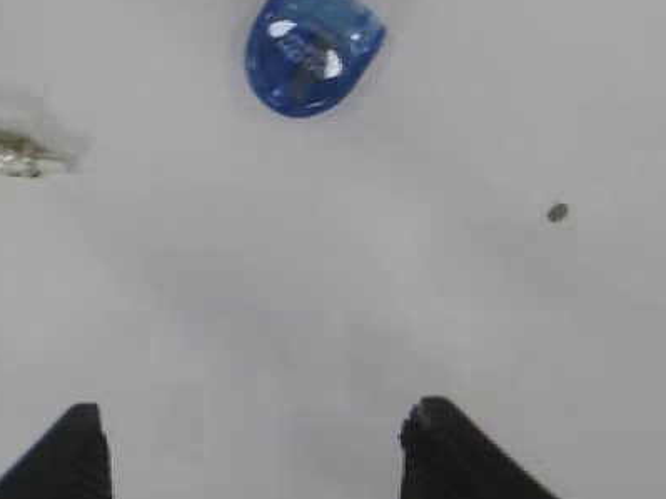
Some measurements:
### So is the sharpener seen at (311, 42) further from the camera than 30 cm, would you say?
No.

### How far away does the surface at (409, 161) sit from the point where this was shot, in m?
0.27 m.

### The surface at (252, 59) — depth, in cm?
25 cm.

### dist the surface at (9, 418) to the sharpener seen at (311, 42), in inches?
7 in.

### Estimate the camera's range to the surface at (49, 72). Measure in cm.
26 cm.

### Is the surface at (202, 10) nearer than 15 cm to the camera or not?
No.

